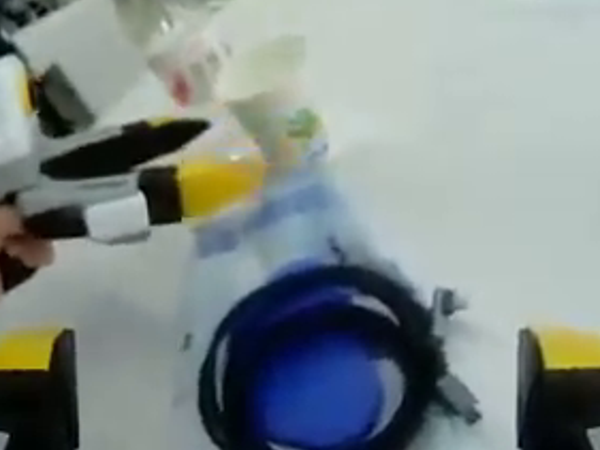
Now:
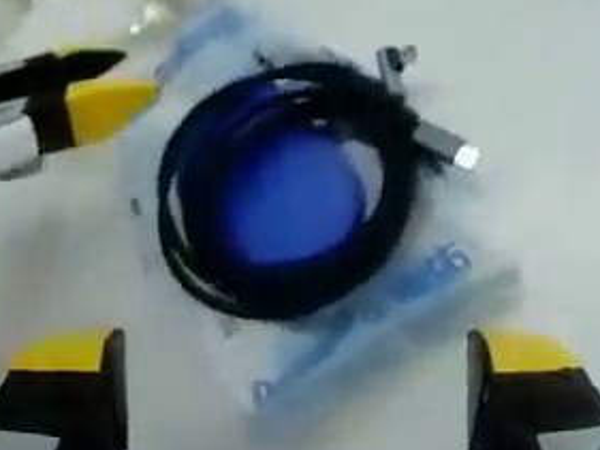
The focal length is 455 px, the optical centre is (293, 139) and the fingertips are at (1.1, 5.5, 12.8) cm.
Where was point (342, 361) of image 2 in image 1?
out of view
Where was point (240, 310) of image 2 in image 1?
out of view
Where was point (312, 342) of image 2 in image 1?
out of view
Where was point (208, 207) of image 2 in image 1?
[245, 379]
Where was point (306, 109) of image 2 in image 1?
[357, 319]
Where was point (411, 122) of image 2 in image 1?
[440, 369]
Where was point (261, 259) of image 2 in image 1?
[274, 434]
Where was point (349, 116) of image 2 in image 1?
[392, 338]
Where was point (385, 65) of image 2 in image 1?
[438, 305]
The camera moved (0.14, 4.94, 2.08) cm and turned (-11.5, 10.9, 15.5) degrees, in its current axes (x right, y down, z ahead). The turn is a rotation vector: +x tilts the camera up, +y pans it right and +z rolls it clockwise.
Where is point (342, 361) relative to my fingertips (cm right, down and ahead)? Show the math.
Match in image 1: out of view, so can't triangulate
Estimated depth ~ 12.8 cm
Right of the camera ~ 1.5 cm
Down from the camera ~ 6.9 cm
Offset = (right, down, depth) - fingertips = (1.5, 6.9, 12.8) - (1.1, 5.5, 12.8) = (0.4, 1.4, 0.0) cm
Between the fingers? maybe
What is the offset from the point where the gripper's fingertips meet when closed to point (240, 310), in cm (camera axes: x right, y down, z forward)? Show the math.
Match in image 1: out of view, so can't triangulate
Estimated depth ~ 16.0 cm
Right of the camera ~ -2.0 cm
Down from the camera ~ 6.4 cm
Offset = (right, down, depth) - fingertips = (-2.0, 6.4, 16.0) - (1.1, 5.5, 12.8) = (-3.1, 0.9, 3.2) cm
Between the fingers? no
